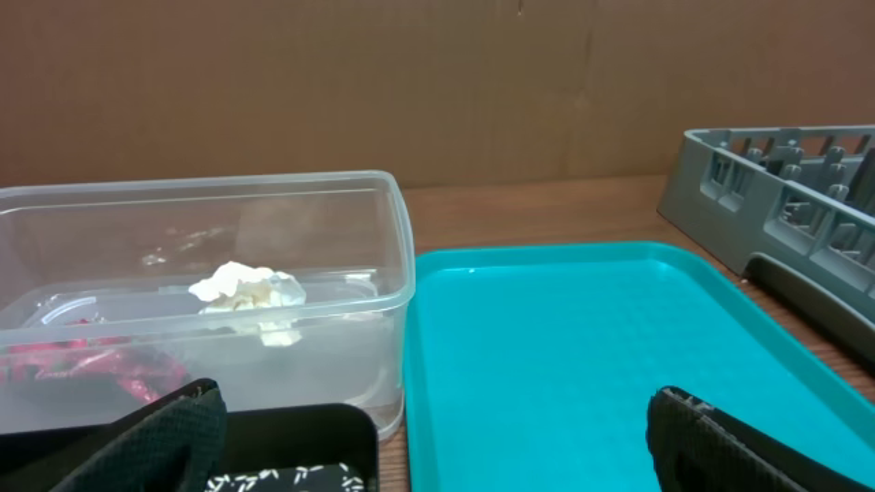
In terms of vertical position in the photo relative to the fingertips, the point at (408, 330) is further up.
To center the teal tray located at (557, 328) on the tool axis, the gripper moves 3.8 inches to the right and 5.9 inches down.
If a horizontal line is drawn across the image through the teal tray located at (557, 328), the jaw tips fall below it.
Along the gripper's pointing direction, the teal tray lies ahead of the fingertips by 9.0 inches.
